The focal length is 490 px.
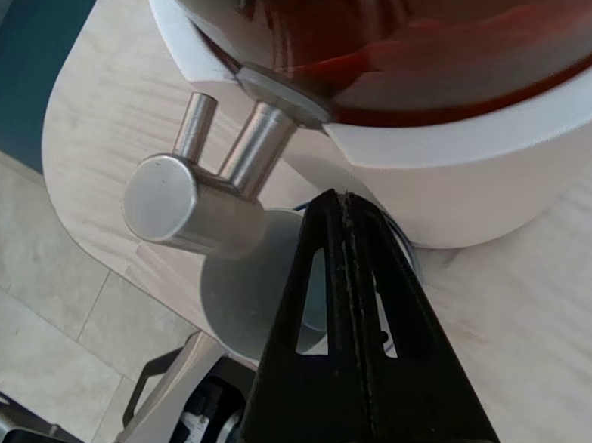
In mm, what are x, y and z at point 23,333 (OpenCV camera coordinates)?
(-840, 347, 1489)

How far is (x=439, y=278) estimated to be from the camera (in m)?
0.364

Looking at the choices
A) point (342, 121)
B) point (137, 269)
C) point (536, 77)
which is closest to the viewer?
point (536, 77)

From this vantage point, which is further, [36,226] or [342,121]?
[36,226]

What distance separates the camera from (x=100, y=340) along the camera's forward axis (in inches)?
54.30

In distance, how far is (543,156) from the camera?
158 mm

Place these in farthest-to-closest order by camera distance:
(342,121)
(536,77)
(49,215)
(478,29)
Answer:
(49,215) > (342,121) > (536,77) > (478,29)

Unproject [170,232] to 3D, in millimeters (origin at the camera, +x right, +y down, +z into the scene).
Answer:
(-35, 3, 136)

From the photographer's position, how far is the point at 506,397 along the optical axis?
0.338 m

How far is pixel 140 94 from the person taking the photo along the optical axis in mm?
482

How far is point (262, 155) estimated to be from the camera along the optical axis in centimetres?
15.9

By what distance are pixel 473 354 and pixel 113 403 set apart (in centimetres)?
124.1

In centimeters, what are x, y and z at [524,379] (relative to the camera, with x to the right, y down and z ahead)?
(15.9, 11.1, 33.7)

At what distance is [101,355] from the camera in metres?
1.373

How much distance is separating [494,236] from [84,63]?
43.7cm

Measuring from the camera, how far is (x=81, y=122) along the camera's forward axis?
500 millimetres

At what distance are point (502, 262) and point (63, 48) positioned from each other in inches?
36.60

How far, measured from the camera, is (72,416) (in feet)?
4.519

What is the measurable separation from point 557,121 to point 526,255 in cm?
23.7

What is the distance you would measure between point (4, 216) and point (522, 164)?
1760 millimetres

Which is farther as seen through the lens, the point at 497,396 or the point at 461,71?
the point at 497,396

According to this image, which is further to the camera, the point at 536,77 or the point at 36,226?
the point at 36,226

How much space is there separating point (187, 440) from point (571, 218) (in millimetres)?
912
